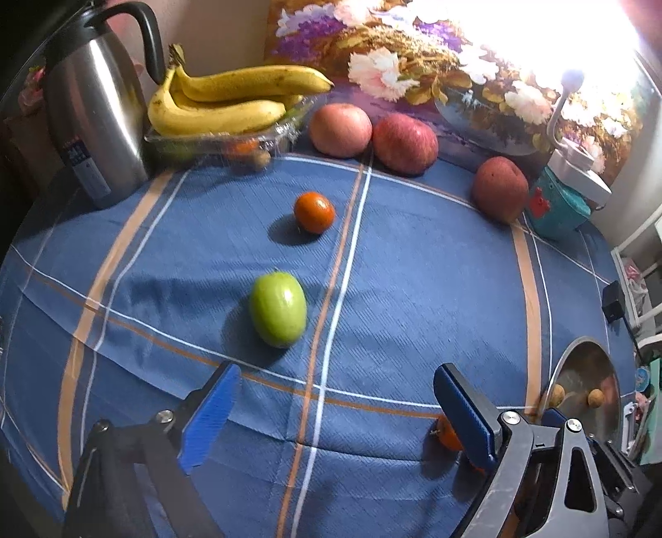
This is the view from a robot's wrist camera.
Input: Let's figure out how wide the green fruit at pixel (277, 294) is.
Output: 36 mm
Input: Grasp planning: width of the small orange at pixel (313, 210)?
Output: 36 mm
Input: what is distance of the smaller orange at pixel (447, 435) to the camera
Output: 142 mm
